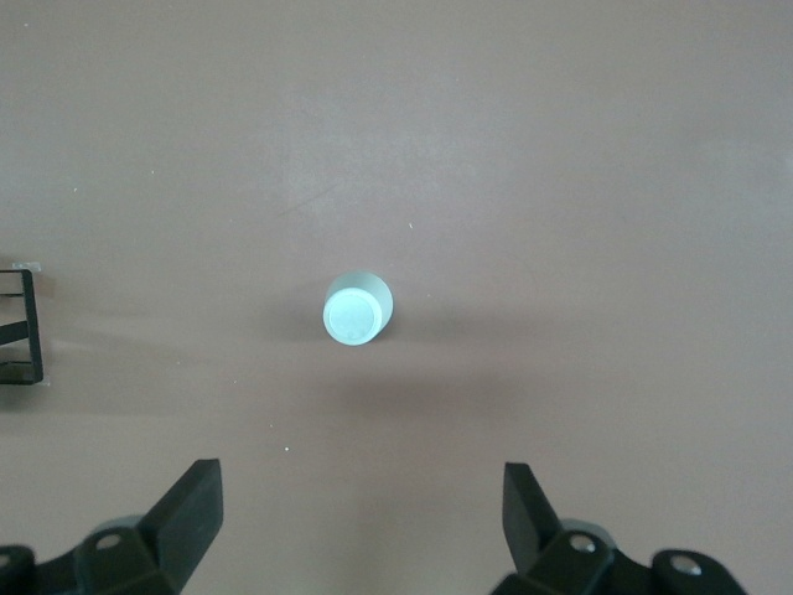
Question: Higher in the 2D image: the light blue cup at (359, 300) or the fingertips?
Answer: the light blue cup at (359, 300)

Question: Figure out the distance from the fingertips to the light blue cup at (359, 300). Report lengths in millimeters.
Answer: roughly 296 mm

